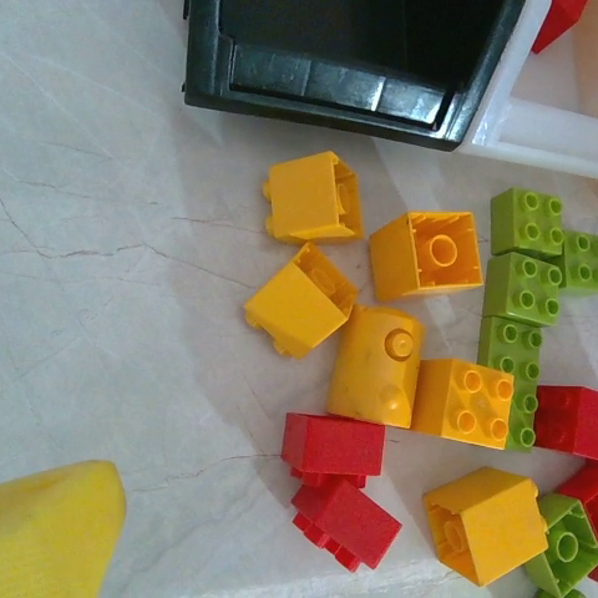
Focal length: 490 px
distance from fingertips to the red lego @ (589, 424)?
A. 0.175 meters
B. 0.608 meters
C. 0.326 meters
A.
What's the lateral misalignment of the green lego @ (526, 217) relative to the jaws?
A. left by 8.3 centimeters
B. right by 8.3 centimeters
B.
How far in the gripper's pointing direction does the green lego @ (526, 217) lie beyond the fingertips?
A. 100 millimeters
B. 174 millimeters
B.
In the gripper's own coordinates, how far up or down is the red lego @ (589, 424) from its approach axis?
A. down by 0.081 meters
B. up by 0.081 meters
A.
